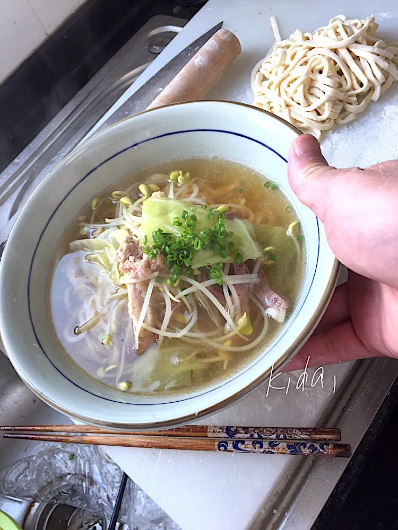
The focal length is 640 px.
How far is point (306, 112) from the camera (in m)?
0.475
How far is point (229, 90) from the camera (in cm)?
52.0
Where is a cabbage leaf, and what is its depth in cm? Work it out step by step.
Position in the image: (175, 209)
Endpoints: (142, 211), (260, 251)
Size in pixels = √((260 - 142)² + (251 - 211)²) = 125 px
True size ≈ 7.5 cm
Distance = focal length × true size / size in pixels = 640 × 7.5 / 125 = 38.4 cm
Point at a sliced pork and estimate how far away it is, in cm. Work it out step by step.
Position in the image: (140, 288)
Endpoints: (132, 237), (146, 349)
Size in pixels = √((146 - 132)² + (349 - 237)²) = 113 px
True size ≈ 6.7 cm
Distance = focal length × true size / size in pixels = 640 × 6.7 / 113 = 37.9 cm
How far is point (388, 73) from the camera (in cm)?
46.9
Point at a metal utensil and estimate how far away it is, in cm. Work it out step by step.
Position in the image: (158, 81)
Endpoints: (96, 131), (222, 23)
Size in pixels = √((222 - 96)² + (131 - 23)²) = 166 px
True size ≈ 13.5 cm
Distance = focal length × true size / size in pixels = 640 × 13.5 / 166 = 52.0 cm
